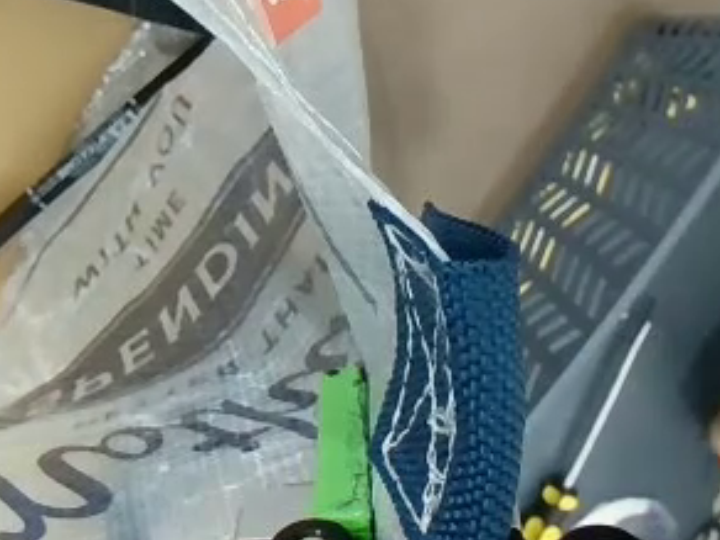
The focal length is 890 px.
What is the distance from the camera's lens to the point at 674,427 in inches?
17.15

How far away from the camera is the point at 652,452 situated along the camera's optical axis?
438 mm

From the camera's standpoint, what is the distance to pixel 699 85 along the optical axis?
0.968 ft

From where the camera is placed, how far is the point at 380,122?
0.364m

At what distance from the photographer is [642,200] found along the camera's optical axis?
29.2 centimetres

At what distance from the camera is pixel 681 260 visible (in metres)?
0.404

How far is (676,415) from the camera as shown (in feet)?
1.421

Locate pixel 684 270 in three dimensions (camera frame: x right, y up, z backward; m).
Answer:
(0.154, -0.001, -0.406)

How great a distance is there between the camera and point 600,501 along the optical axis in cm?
44.2

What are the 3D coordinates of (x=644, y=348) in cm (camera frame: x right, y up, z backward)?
(13.8, -3.9, -41.7)

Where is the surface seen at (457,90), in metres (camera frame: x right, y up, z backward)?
(0.041, 0.074, -0.365)

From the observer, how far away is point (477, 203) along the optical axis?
1.254 ft
